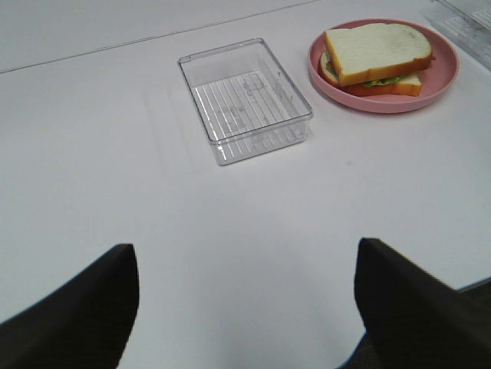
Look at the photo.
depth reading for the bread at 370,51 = 20.5 in
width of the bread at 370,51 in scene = 5.3 in
